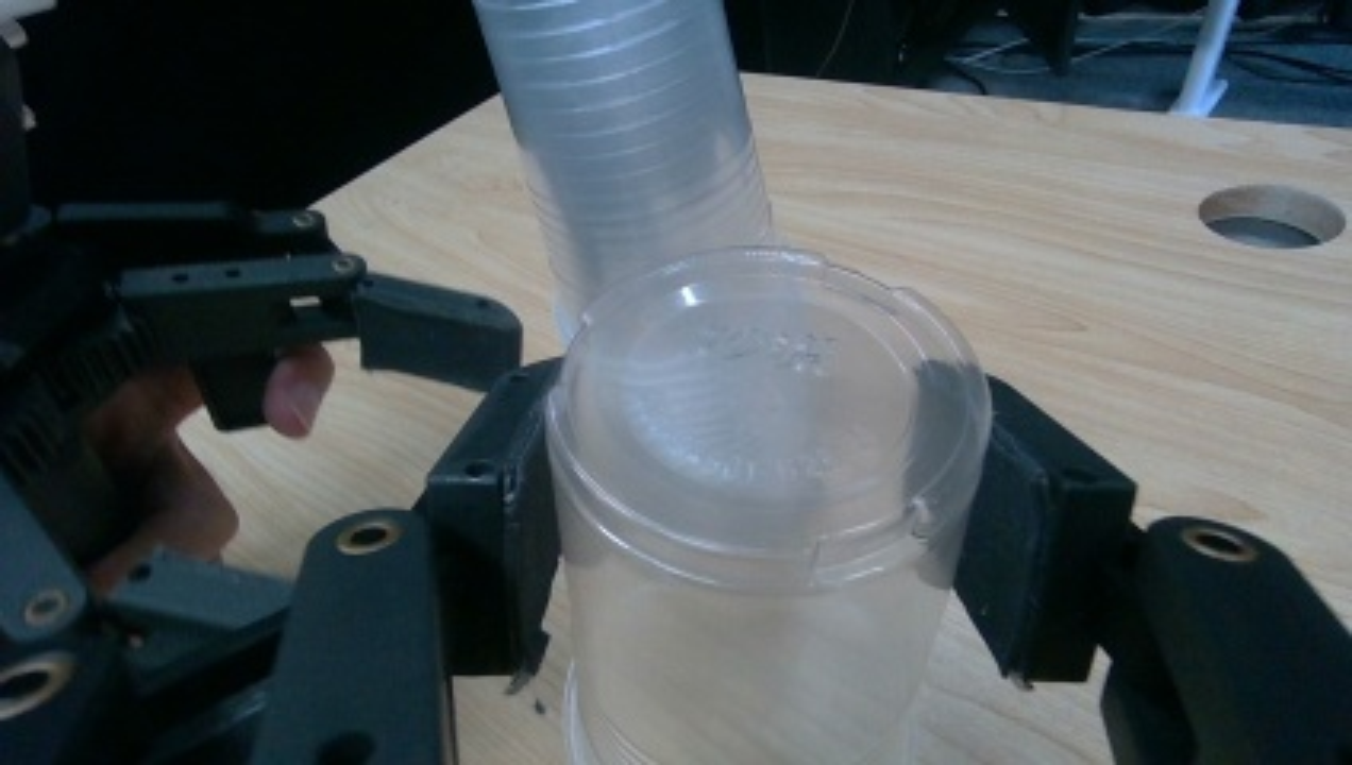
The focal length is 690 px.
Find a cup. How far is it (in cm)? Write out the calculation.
Location: (773, 400)
Endpoints: (559, 506), (967, 506)
Span in the image = 967 - 559 = 408 px
Actual span: about 4.8 cm
Depth = focal length * actual span / span in the image = 690 * 4.8 / 408 = 8.1 cm
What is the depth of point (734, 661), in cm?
8.0
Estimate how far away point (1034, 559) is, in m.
0.076
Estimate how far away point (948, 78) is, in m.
1.782
